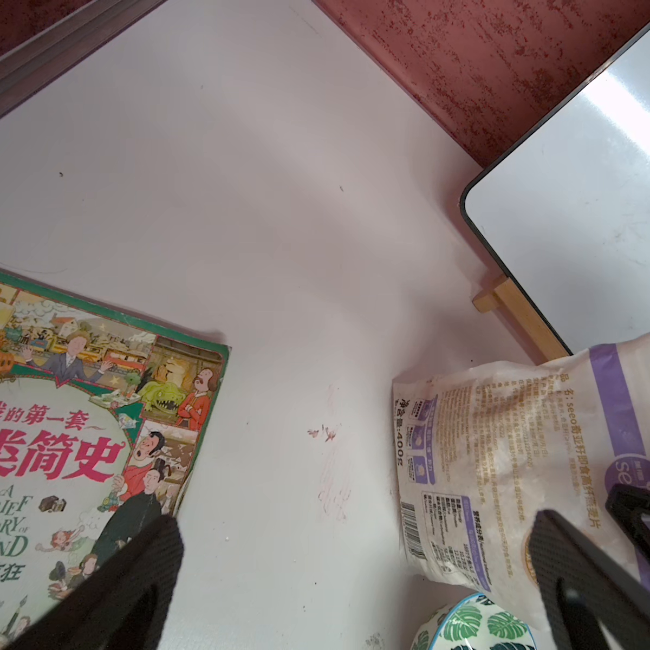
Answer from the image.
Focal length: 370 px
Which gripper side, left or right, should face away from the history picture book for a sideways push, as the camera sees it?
Right
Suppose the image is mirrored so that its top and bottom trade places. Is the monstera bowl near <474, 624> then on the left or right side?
Right
